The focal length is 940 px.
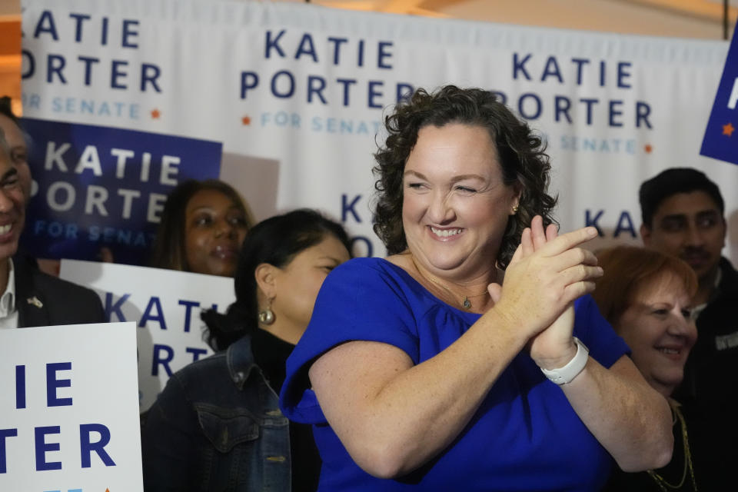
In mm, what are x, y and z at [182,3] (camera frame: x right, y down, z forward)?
(-713, -927, 3604)

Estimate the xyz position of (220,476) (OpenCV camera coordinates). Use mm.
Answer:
(-422, 653, 2674)

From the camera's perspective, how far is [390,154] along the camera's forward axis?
1900 mm

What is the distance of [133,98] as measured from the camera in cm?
355

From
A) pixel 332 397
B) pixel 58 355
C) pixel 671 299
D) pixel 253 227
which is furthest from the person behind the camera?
pixel 253 227

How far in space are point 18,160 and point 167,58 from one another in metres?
0.70

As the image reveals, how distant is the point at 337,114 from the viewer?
12.1 feet

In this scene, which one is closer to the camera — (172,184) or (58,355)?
(58,355)

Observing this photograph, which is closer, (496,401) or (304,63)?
(496,401)

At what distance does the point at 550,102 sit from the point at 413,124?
6.98 ft

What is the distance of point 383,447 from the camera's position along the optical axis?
1423 mm

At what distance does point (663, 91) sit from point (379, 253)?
137cm

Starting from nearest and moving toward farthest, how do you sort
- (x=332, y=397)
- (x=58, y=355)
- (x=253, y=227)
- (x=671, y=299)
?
(x=332, y=397) < (x=58, y=355) < (x=671, y=299) < (x=253, y=227)

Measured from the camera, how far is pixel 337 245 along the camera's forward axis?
124 inches

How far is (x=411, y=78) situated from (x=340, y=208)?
601mm

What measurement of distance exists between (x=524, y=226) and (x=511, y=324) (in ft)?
1.54

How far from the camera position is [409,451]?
1430mm

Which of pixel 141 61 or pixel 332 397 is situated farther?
pixel 141 61

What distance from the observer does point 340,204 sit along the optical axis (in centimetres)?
368

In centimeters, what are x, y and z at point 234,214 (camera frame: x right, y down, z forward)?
(-51, -12, 355)

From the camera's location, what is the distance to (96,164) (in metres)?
3.38

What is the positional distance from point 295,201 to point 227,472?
1.29m

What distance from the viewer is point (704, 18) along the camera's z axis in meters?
4.63
